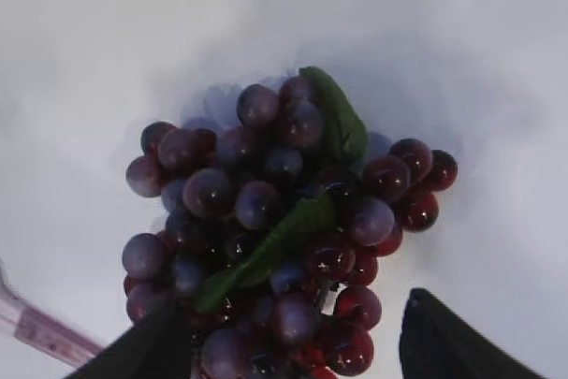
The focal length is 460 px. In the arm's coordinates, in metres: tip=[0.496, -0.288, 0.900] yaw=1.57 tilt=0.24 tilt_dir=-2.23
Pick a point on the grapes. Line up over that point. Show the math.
Grapes: at (278, 243)
Where the gripper would land: (313, 248)
Offset right in the picture ≈ -0.012 m
Offset up in the picture ≈ 0.002 m
Picture right, in the arm's axes = (cos(yaw), sin(yaw)) = (cos(1.57), sin(1.57)) = (0.001, 1.000)
Picture up, in the arm's axes = (-sin(yaw), cos(yaw)) = (-1.000, 0.001)
Move = offset right × picture right + offset up × picture up = -0.012 × (0.001, 1.000) + 0.002 × (-1.000, 0.001) = (-0.002, -0.012) m
Target = tip + move = (0.496, -0.288) + (-0.002, -0.012) = (0.494, -0.300) m
Distance to move = √((-0.002)² + (-0.012)²) = 0.012 m
Lined up before the move (within 0.02 m)? 0.012 < 0.02, so yes
